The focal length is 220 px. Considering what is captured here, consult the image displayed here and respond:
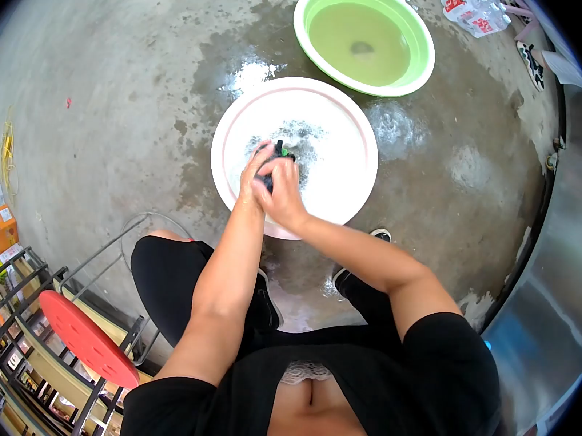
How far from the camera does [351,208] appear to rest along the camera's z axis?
489 millimetres

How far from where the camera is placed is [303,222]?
14.67 inches

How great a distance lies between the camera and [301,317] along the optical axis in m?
0.774

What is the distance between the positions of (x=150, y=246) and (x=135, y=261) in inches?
1.81

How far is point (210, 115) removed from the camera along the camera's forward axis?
529 millimetres

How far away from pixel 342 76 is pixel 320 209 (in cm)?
30.6

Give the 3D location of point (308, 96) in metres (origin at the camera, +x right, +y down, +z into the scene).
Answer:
(0.040, -0.254, 0.416)

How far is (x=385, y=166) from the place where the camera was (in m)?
0.580

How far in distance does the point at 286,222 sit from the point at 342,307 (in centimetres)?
54.0

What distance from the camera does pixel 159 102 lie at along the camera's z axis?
0.510 meters

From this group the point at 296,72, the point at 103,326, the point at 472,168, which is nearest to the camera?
the point at 296,72

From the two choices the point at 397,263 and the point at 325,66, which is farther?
the point at 325,66

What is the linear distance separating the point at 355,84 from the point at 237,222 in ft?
1.224

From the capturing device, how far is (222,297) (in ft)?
1.035

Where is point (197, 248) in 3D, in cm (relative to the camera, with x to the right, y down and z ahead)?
(-17.1, 5.6, 38.2)

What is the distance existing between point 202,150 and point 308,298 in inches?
22.90

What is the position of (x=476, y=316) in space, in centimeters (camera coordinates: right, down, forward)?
(107.5, 54.2, 84.4)

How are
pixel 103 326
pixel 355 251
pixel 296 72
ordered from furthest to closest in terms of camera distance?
pixel 103 326 → pixel 296 72 → pixel 355 251

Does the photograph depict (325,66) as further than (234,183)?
No

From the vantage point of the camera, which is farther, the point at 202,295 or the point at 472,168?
the point at 472,168

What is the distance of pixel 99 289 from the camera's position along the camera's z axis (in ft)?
2.413

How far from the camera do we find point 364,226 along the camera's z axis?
2.089 feet

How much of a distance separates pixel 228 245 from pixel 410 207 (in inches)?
21.29
